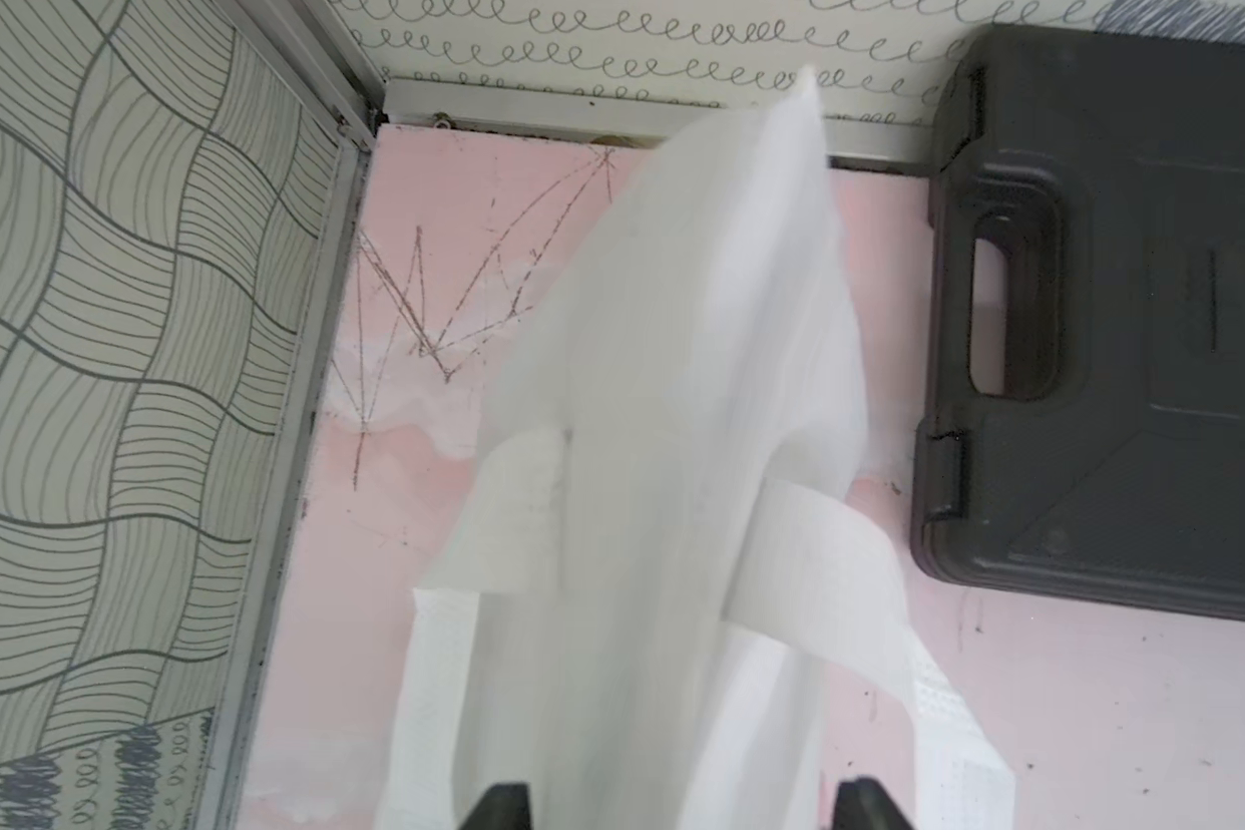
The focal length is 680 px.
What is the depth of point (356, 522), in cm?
33.6
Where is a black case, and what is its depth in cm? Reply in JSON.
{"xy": [1191, 463], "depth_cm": 26.2}
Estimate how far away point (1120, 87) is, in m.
0.290
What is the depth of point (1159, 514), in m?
0.259
